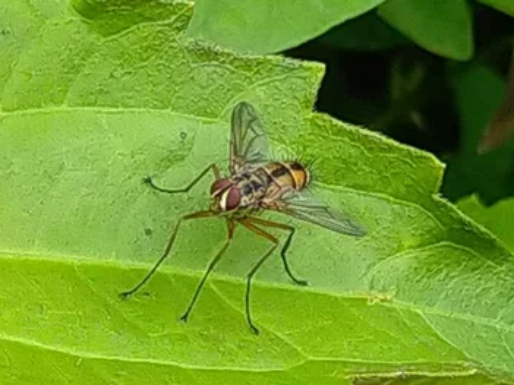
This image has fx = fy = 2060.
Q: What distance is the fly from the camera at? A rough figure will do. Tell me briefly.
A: Roughly 17 centimetres from the viewpoint.
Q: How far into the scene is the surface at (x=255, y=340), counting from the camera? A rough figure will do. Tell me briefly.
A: About 15 centimetres.
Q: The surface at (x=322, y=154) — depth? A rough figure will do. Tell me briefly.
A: Estimated at 15 centimetres.
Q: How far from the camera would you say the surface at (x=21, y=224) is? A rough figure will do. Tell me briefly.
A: Looks like 15 centimetres.
